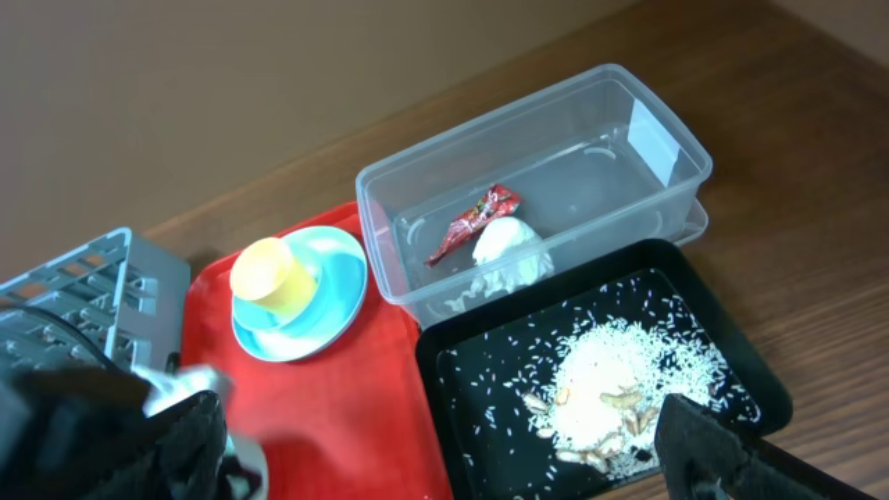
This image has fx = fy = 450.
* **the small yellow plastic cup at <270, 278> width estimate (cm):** 9
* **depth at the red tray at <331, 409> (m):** 0.47
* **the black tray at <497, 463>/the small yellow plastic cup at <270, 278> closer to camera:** black tray
